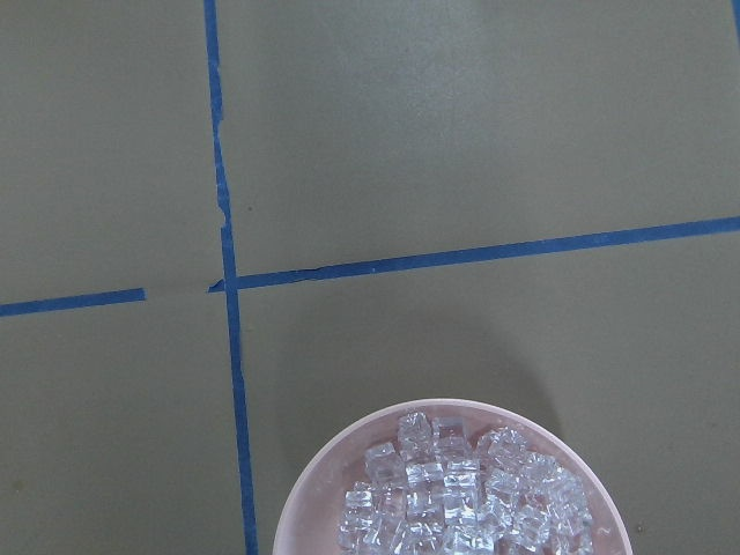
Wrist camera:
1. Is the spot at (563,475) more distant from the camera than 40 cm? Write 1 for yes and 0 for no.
0
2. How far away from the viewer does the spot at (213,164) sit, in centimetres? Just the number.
43.1
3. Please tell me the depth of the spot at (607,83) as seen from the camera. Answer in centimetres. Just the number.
40.0
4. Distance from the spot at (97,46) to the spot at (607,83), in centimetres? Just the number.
41.4
